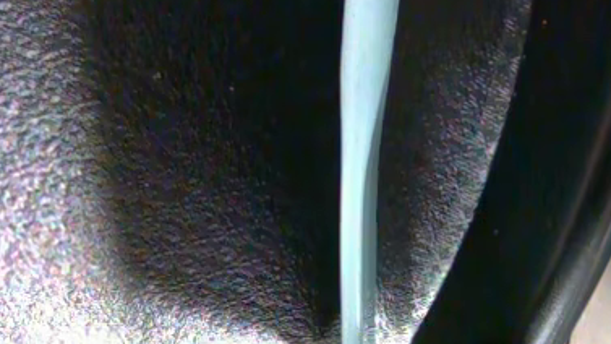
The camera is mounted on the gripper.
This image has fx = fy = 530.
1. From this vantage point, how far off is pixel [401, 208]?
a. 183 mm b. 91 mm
b
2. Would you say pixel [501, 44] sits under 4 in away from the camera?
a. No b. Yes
b
